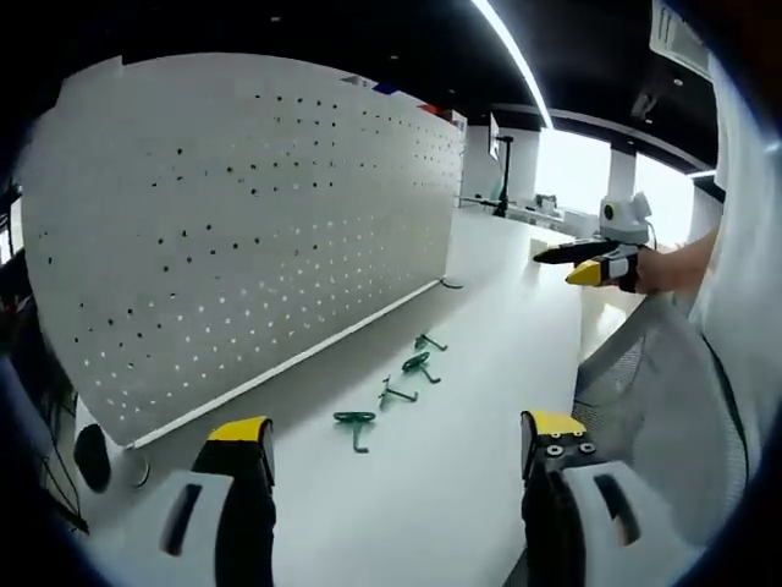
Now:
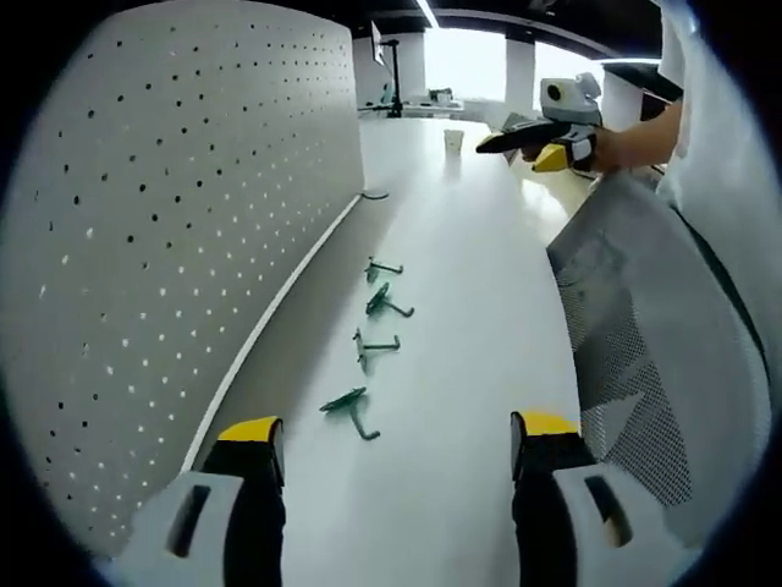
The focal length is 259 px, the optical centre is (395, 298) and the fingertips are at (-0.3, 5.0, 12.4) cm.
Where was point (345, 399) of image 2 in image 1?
[355, 416]
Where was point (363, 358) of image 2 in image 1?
[383, 397]
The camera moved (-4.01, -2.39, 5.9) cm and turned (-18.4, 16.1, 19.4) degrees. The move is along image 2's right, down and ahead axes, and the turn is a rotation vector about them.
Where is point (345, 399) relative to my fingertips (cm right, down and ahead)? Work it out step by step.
Match in image 1: (355, 416)
Lens distortion: too large to triangulate
Depth by eye ≈ 20.4 cm
Right of the camera ≈ -4.2 cm
Down from the camera ≈ 8.5 cm
From the fingertips = (right, down, depth) − fingertips = (-4.2, 8.5, 20.4) − (-0.3, 5.0, 12.4) = (-3.9, 3.5, 8.0) cm
If I closed now, would that point be between the fingertips? no
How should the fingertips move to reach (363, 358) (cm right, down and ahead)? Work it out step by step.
Match in image 1: (383, 397)
Lens distortion: too large to triangulate
Depth by eye ≈ 23.3 cm
Right of the camera ≈ -2.9 cm
Down from the camera ≈ 5.6 cm
From the fingertips = (right, down, depth) − fingertips = (-2.9, 5.6, 23.3) − (-0.3, 5.0, 12.4) = (-2.6, 0.6, 10.9) cm
If I closed now, would that point be between the fingertips? no
